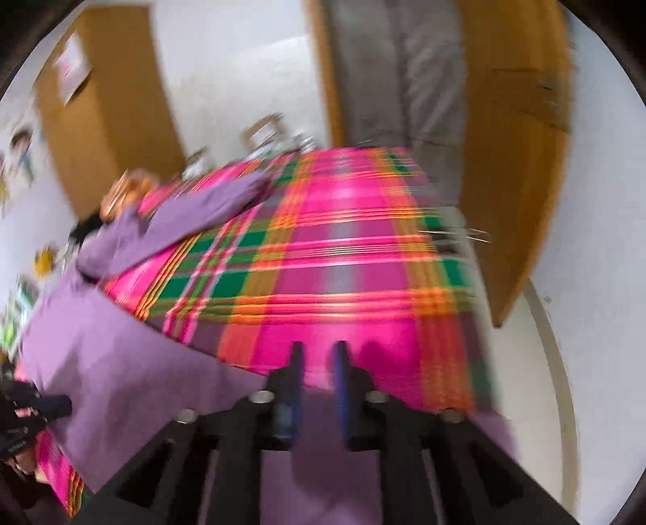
Prompt: Is the gap between the camera and the point at column 138, row 162 smaller than 23 inches?
Response: no

Prompt: In this image, which is closer: the point at column 466, row 323 or the point at column 110, row 321?
Response: the point at column 466, row 323

Prompt: What's the as-the-crow-flies distance from the point at column 110, row 321 to the point at column 138, row 162?
Response: 49.8 inches

Prompt: Which sits further from the lens, the point at column 319, row 104 or the point at column 309, row 207?
Response: the point at column 319, row 104

Prompt: Now determine: the point at column 469, row 166 or the point at column 173, row 249, which is farther from the camera?
Response: the point at column 469, row 166

